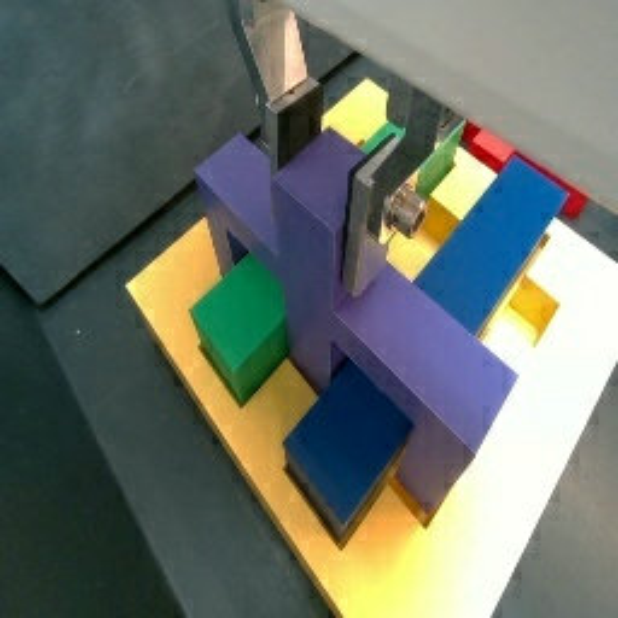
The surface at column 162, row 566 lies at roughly 8.7 inches from the camera.
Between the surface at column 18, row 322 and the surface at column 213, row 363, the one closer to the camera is the surface at column 213, row 363.
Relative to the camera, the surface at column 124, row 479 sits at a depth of 9.5 inches.
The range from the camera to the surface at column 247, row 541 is 8.9 inches.
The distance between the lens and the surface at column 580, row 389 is 8.0 inches.
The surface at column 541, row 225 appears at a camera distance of 8.4 inches.
